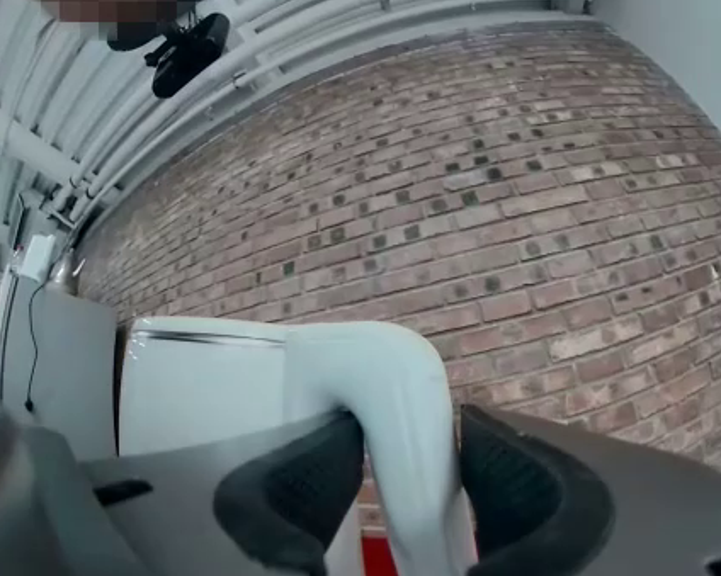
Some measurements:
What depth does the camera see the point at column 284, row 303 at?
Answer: 71.7 cm
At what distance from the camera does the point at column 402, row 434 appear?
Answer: 7.6 cm
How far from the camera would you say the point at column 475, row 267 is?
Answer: 54.3 cm
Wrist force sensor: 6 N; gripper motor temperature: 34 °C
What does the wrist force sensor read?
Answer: The wrist force sensor reads 6 N.
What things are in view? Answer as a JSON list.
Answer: ["brick wall", "gripper fingers", "curved white handle-like object", "white ceiling pipes", "black cable"]
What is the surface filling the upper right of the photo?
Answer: A brick wall.
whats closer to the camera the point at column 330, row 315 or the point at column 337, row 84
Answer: the point at column 330, row 315
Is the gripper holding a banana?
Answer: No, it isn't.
